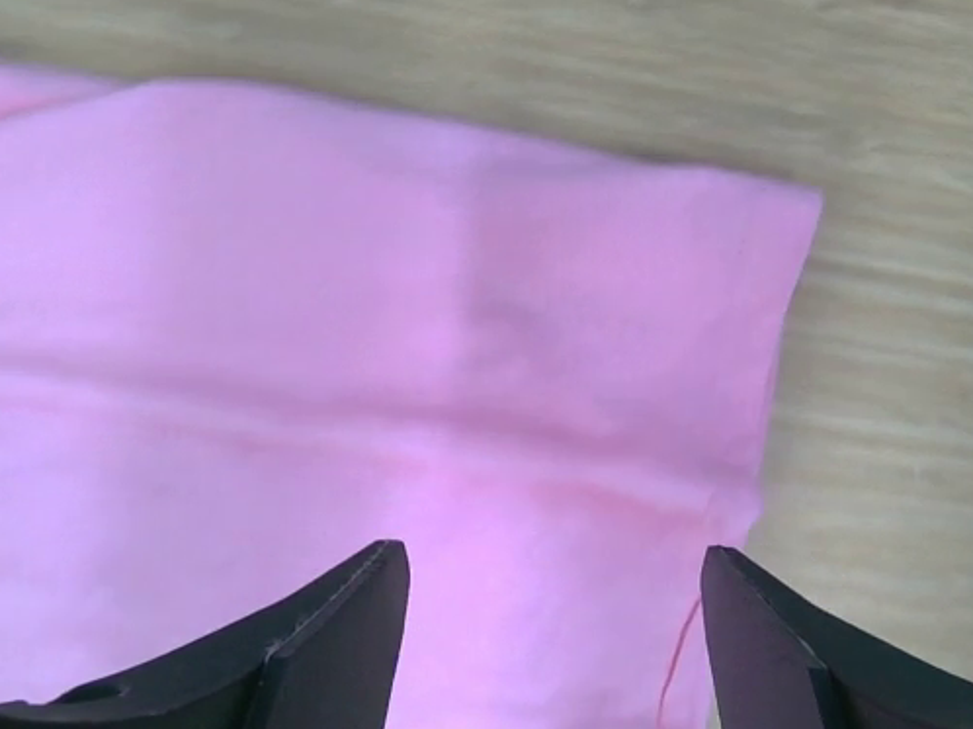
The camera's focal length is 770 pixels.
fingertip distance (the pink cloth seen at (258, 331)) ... 17 cm.
